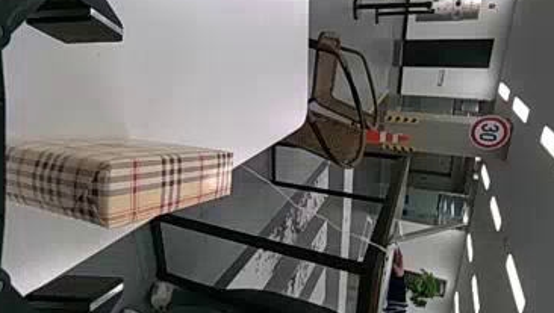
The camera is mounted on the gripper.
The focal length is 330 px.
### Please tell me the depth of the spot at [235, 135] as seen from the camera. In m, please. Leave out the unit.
0.434

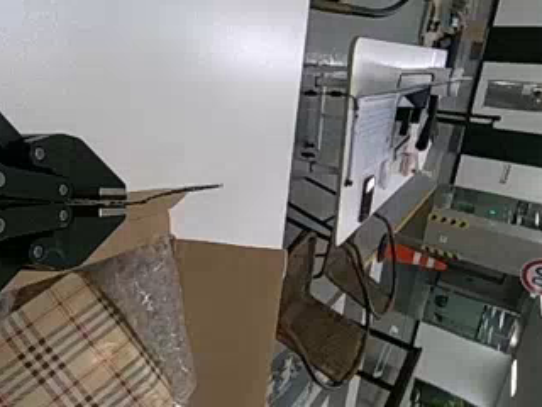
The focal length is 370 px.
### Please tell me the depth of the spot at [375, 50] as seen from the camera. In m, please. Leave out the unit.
1.033

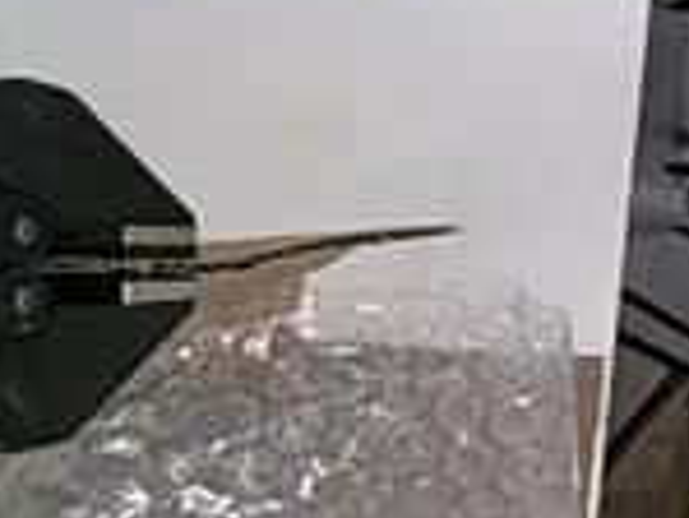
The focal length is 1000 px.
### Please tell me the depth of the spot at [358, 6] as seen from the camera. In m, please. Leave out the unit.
0.374

